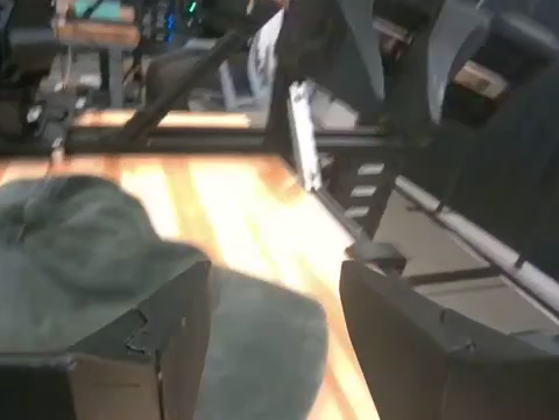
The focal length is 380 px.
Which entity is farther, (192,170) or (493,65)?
(192,170)

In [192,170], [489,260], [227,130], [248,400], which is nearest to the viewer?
[248,400]

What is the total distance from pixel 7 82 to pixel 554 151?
2112mm

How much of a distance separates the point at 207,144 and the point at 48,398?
53.4 cm

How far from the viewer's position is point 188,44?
2.04 m

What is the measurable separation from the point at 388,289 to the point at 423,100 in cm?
9.7

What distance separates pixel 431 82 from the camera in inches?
6.23

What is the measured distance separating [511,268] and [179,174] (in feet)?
6.56

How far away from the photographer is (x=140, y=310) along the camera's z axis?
71 millimetres

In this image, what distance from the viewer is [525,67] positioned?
0.21m

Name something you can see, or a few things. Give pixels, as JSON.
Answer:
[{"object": "hat", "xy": [56, 268]}]

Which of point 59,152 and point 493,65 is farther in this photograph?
point 59,152

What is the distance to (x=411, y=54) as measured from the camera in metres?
0.18

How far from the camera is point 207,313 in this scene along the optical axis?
0.09 m

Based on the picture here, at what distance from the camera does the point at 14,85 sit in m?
0.41

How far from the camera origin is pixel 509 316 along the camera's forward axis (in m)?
1.66

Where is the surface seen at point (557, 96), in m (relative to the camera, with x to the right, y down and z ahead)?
(1.227, -0.504, 1.783)

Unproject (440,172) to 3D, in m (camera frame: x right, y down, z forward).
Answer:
(0.993, -0.234, 2.433)
